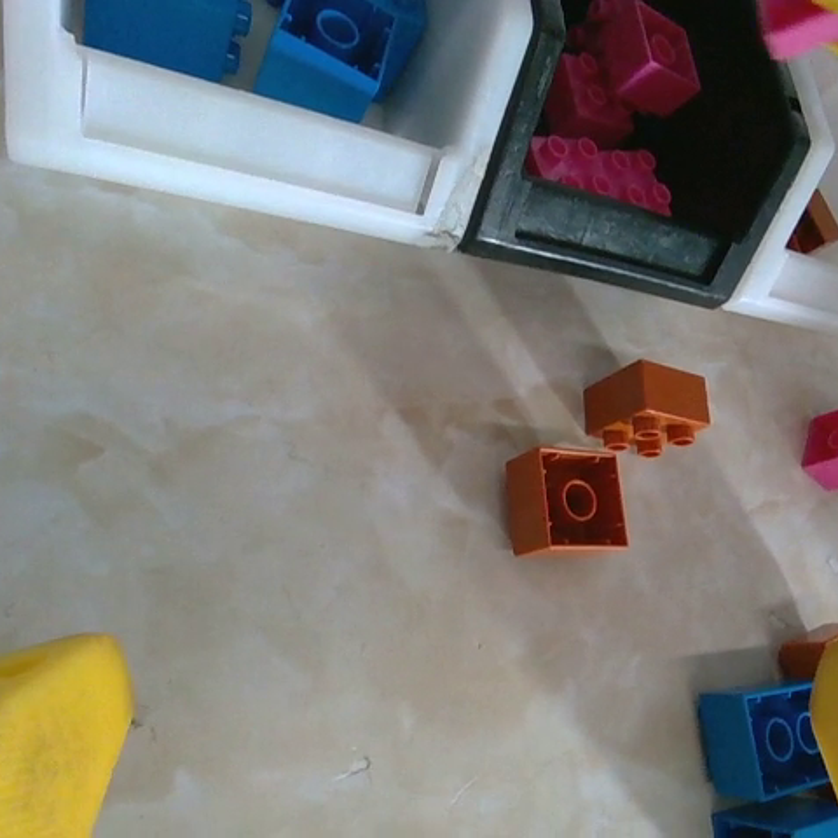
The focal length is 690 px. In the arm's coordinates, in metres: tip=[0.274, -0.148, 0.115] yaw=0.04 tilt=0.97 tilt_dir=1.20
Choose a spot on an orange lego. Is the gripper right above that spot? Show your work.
Orange lego: at (648, 405)
Spot straight below the gripper: (266, 691)
Error right in the image ≈ 0.107 m
Error up in the image ≈ 0.091 m
Image right, in the arm's axes = (cos(yaw), sin(yaw)) = (cos(0.04), sin(0.04)) = (0.999, 0.040)
Image up, in the arm's axes = (-sin(yaw), cos(yaw)) = (-0.040, 0.999)
Move = error right * image right + error up * image up = 0.107 * (0.999, 0.040) + 0.091 * (-0.040, 0.999) = (0.103, 0.095) m
New position = tip + move = (0.274, -0.148) + (0.103, 0.095) = (0.377, -0.053) m
Length of the move = sqrt(0.103^2 + 0.095^2) = 0.140 m
Lined up (within 0.02 m)? 0.140 >= 0.02, so no
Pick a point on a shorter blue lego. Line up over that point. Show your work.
Shorter blue lego: at (339, 53)
Spot straight below the gripper: (266, 691)
Error right in the image ≈ -0.014 m (measured parallel to the ground, though from here the point appears right of the landing spot)
Error up in the image ≈ 0.172 m
Image right, in the arm's axes = (cos(yaw), sin(yaw)) = (cos(0.04), sin(0.04)) = (0.999, 0.040)
Image up, in the arm's axes = (-sin(yaw), cos(yaw)) = (-0.040, 0.999)
Move = error right * image right + error up * image up = -0.014 * (0.999, 0.040) + 0.172 * (-0.040, 0.999) = (-0.021, 0.171) m
New position = tip + move = (0.274, -0.148) + (-0.021, 0.171) = (0.253, 0.023) m
Length of the move = sqrt((-0.021)^2 + 0.171^2) = 0.172 m
Lined up before moving (within 0.02 m)? 0.172 >= 0.02, so no
